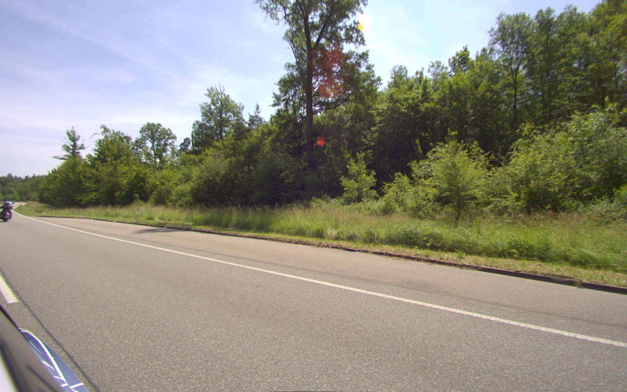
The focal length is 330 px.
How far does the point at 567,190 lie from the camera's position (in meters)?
11.9

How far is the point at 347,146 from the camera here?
31351 millimetres

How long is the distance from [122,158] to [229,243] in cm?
4385

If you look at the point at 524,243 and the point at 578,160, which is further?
the point at 578,160

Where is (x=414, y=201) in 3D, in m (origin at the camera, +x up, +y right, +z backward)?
(-0.37, 6.33, -19.45)

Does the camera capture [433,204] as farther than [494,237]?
Yes

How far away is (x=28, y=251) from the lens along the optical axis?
10.2 metres

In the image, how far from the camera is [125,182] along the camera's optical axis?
41167 mm

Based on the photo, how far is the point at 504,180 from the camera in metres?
14.7

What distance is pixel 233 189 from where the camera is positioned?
27.5m

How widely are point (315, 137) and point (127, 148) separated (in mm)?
31999

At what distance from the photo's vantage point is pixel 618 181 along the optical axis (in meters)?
13.7

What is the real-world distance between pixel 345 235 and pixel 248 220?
7.02m

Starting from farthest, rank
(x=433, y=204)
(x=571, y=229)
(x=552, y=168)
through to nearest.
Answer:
(x=433, y=204) > (x=552, y=168) > (x=571, y=229)

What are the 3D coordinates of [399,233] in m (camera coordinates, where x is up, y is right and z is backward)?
(-1.34, 3.27, -11.69)

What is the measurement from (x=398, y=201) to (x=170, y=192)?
2526 cm

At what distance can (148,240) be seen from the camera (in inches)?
495

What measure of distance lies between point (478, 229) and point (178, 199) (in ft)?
93.3

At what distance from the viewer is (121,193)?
1612 inches

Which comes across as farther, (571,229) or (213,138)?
(213,138)

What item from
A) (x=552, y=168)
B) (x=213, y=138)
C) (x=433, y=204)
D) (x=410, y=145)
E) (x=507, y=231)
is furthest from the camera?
(x=213, y=138)

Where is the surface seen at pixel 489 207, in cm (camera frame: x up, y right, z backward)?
(-52, 770, -1388)

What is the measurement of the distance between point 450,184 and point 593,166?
6.31m
